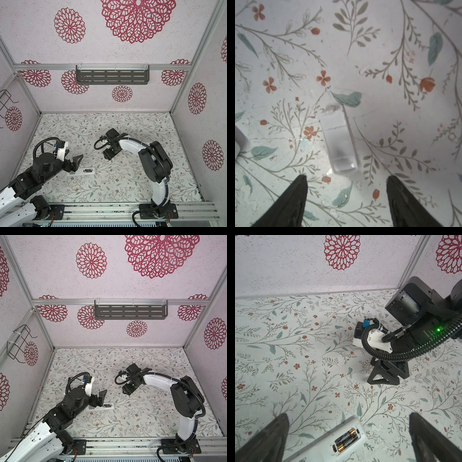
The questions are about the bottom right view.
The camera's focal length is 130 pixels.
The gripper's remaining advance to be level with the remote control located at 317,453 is 7.1 cm.
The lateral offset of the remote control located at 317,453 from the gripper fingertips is 6.0 cm left.
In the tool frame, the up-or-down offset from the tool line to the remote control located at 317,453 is 18.9 cm down.
